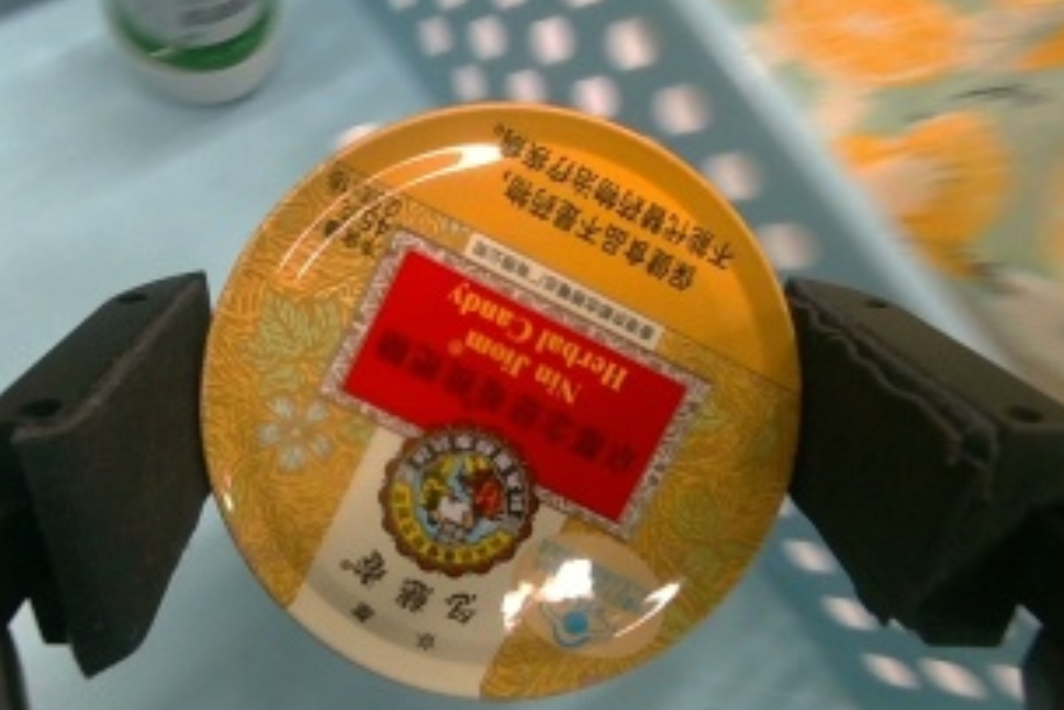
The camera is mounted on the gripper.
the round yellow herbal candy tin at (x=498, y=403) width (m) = 0.064
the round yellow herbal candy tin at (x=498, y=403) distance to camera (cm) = 8.0
